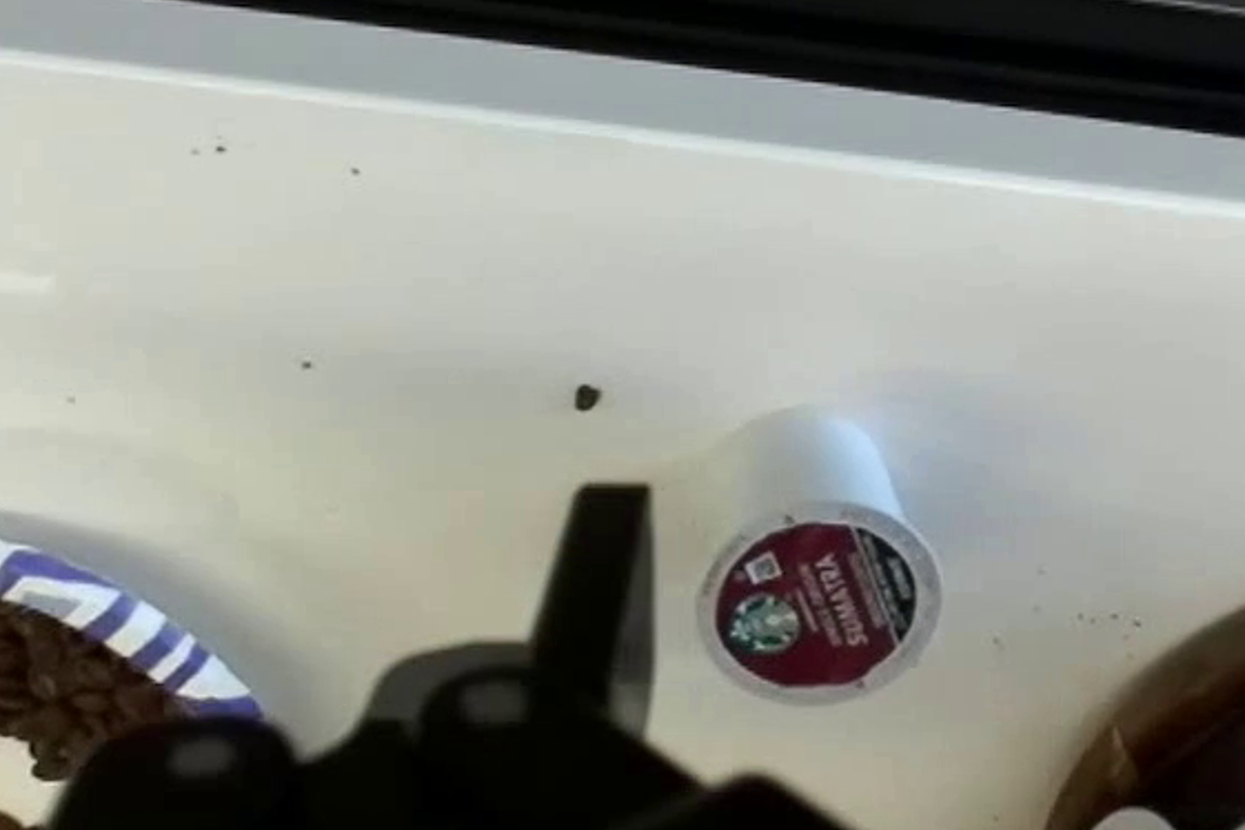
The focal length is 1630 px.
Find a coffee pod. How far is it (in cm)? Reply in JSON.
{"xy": [822, 598], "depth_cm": 32.0}
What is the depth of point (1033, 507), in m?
0.37
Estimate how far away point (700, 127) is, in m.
0.32
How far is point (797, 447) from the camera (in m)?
0.34
